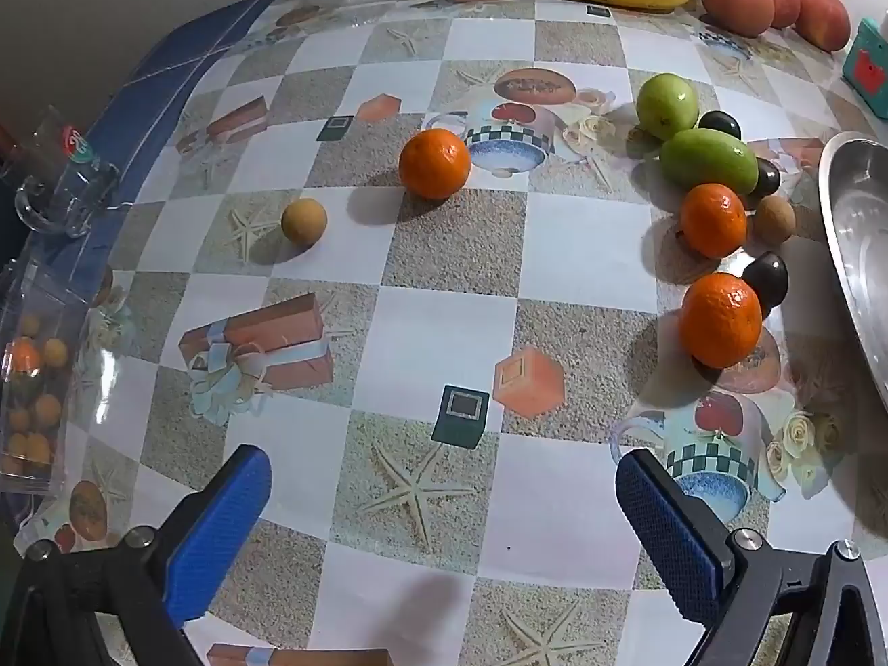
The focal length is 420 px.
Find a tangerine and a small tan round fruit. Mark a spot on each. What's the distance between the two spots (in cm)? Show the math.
Tangerine: at (712, 215), depth ≈ 15.7 cm
Small tan round fruit: at (303, 217), depth ≈ 20.3 cm
Difference in the image plane ≈ 19.6 cm
Depth difference = 20.3 − 15.7 = 4.6 cm
Total distance = √(difference in the image plane² + depth difference²) = √(19.6² + 4.6²) = 20.1 cm
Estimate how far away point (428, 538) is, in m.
0.158
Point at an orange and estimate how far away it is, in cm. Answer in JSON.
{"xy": [721, 309], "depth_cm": 13.7}
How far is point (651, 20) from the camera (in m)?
0.250
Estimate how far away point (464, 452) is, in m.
0.169
